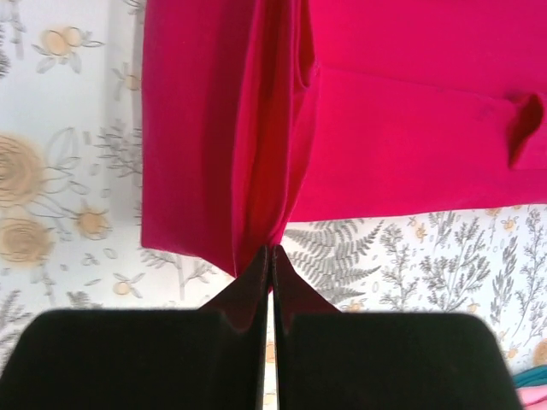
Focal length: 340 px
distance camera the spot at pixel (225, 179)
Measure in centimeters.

17.0 centimeters

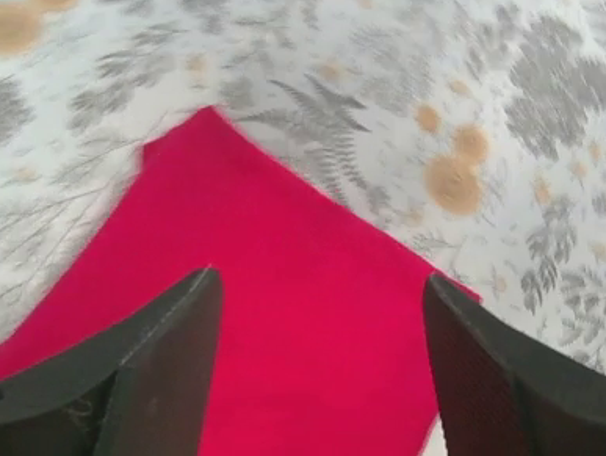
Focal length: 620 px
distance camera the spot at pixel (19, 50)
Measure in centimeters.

38.1 centimeters

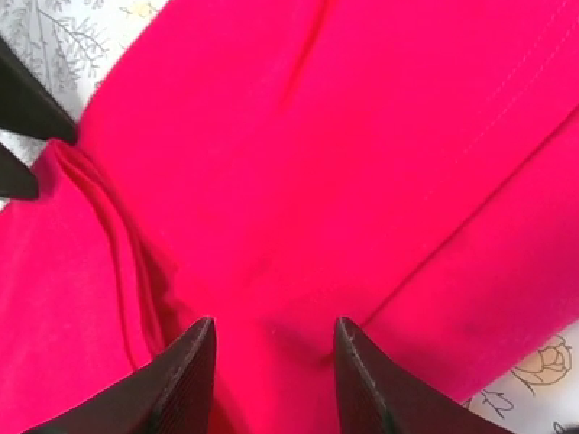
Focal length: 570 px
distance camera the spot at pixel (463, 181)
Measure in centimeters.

16.9 centimeters

